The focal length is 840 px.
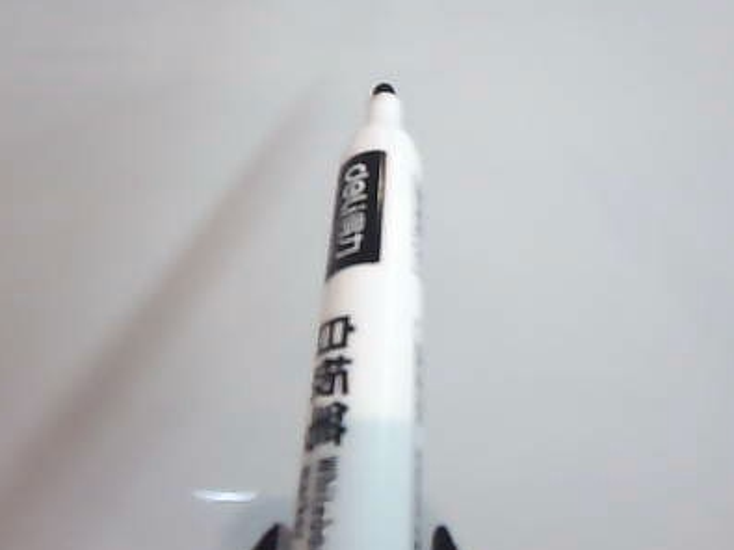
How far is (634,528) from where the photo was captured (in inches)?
12.88

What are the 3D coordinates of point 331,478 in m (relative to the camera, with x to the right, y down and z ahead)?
(-0.004, 0.024, 0.101)

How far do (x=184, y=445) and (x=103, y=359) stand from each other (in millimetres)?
44

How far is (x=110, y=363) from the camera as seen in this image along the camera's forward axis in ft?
1.070

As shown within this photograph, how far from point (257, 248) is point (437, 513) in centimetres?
12.2

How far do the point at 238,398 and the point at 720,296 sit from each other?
7.05 inches

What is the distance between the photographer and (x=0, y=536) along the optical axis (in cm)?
35.4

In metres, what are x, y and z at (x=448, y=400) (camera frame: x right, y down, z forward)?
(0.029, 0.045, 0.303)

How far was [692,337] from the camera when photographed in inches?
11.48

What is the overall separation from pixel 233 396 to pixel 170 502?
5.3cm

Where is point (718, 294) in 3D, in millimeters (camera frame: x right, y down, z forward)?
(124, 7, 291)

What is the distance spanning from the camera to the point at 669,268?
29.4 centimetres

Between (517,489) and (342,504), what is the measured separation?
0.235m

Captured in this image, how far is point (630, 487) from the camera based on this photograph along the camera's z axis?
0.315m

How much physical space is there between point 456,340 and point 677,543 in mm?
125

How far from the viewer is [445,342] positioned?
0.300m

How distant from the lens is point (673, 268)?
0.963 ft

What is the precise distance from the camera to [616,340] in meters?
0.294
